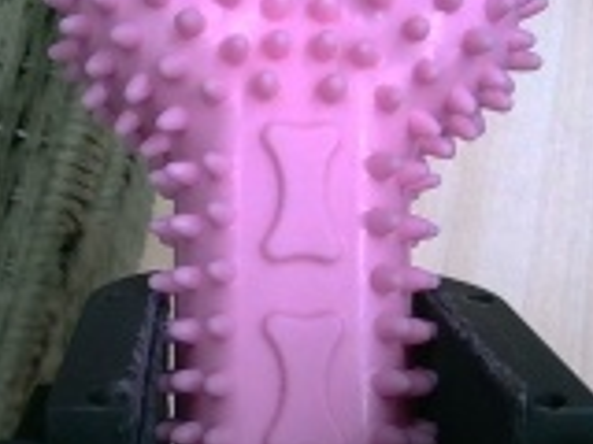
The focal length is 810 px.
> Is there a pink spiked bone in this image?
Yes
